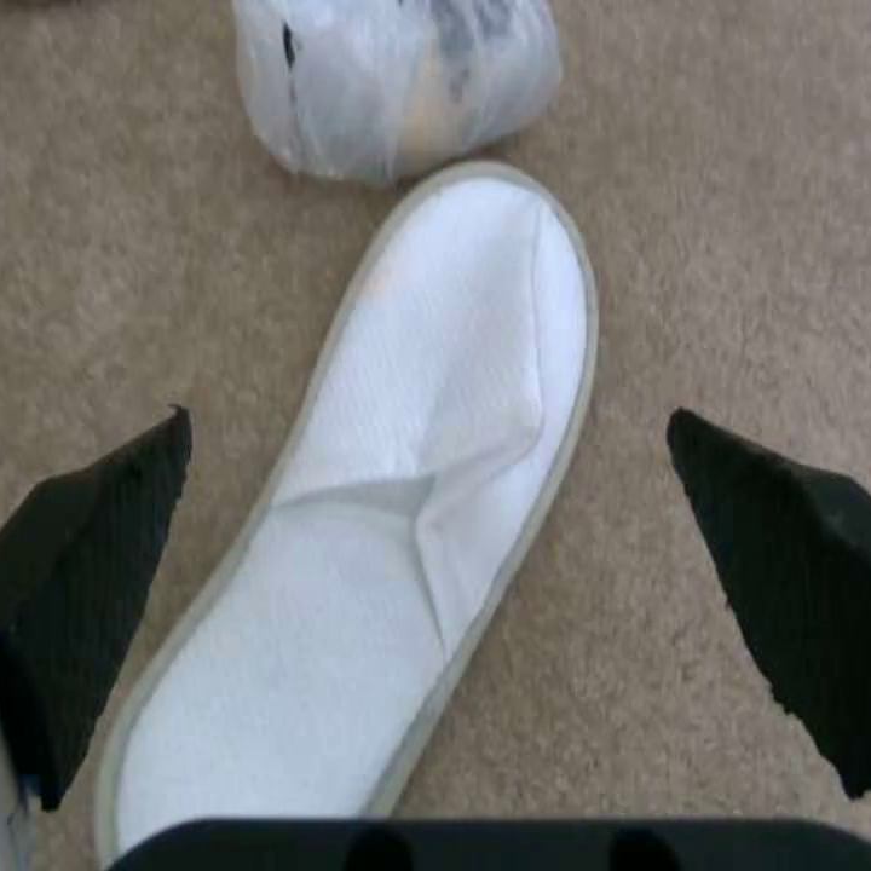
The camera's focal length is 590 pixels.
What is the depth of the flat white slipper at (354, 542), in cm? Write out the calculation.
True size ≈ 9.6 cm
Endpoints: (262, 492), (491, 616)
Apparent size = sqrt((491 - 262)^2 + (616 - 492)^2) = 260 px
Depth = focal length * true size / apparent size = 590 * 9.6 / 260 = 21.8 cm
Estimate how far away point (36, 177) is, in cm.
27.4
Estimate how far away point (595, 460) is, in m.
0.267
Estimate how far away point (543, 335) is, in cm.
23.9
